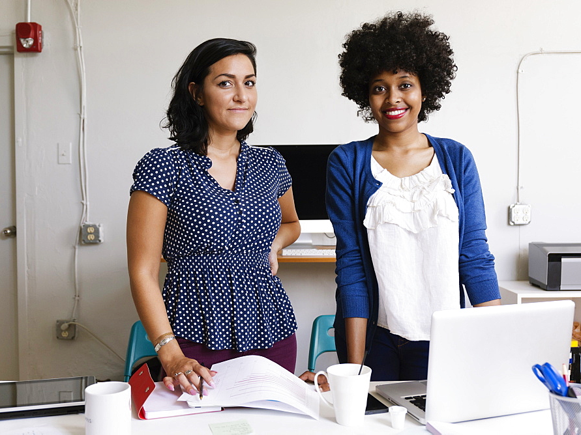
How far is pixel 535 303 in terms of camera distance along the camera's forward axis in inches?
39.1

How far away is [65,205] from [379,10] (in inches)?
75.3

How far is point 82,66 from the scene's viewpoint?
9.48ft

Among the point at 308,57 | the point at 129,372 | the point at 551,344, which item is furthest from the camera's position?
the point at 308,57

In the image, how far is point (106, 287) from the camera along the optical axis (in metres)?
2.95

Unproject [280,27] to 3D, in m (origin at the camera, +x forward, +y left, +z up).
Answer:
(2.87, 0.05, 0.98)

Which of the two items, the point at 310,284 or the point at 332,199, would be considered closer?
the point at 332,199

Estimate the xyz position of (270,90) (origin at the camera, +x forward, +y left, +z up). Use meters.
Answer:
(2.89, 0.10, 0.65)

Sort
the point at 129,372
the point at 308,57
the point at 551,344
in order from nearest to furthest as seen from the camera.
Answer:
the point at 551,344
the point at 129,372
the point at 308,57

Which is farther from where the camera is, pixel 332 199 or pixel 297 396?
pixel 332 199

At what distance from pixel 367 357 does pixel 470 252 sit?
0.35m

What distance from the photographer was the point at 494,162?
9.49ft

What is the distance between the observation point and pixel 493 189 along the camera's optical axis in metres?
2.90

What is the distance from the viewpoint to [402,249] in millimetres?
1295

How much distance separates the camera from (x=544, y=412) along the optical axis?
3.42 ft

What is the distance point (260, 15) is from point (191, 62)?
1616 millimetres

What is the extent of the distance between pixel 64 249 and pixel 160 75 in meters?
1.04

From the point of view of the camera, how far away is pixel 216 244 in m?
1.31

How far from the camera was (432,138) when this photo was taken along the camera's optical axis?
1.42 metres

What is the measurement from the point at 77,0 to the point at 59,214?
1106 mm

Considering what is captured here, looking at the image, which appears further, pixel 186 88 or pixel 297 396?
pixel 186 88

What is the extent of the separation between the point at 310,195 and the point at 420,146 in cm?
135

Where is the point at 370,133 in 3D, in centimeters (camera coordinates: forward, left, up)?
(290, -41, 43)
